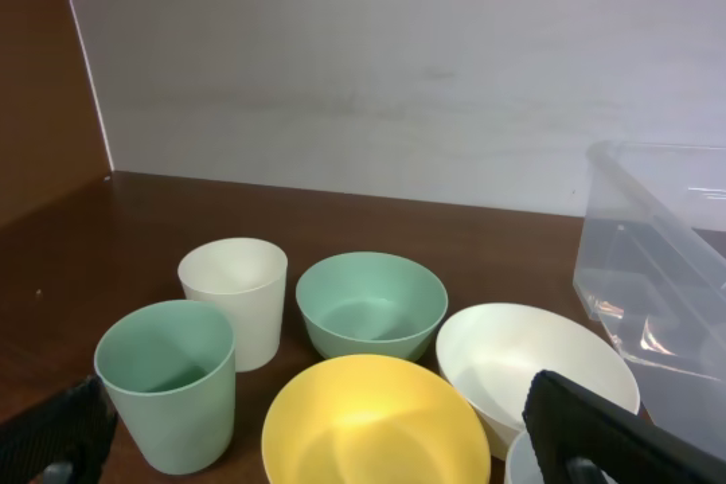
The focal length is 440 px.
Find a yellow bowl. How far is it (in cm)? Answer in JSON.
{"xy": [369, 424], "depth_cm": 28.7}
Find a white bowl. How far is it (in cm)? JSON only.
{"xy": [503, 342], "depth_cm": 34.1}
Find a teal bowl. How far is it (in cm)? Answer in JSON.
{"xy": [371, 296], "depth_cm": 40.9}
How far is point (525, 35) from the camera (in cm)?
50.0
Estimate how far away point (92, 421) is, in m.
0.087
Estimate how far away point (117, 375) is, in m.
0.250
